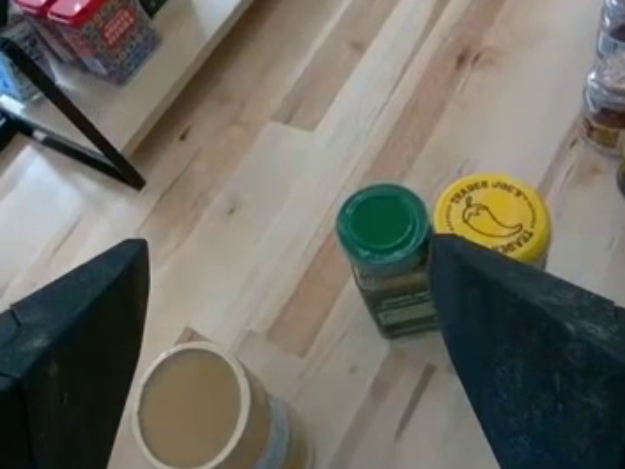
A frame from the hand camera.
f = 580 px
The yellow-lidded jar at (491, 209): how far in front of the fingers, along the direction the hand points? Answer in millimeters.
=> 140 millimeters more.
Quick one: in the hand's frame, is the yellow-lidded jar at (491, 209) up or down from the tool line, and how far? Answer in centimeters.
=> It's 5.3 centimeters down in the gripper's frame.
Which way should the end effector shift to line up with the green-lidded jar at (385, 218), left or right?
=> Hmm, right.
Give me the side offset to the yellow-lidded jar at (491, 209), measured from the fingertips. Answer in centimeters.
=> Just about 10.8 centimeters to the right.
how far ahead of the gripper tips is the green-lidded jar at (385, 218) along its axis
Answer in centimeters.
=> About 15.6 centimeters, forward only.
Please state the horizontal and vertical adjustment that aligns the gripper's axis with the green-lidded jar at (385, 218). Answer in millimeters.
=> Move 65 millimeters to the right and 65 millimeters down.
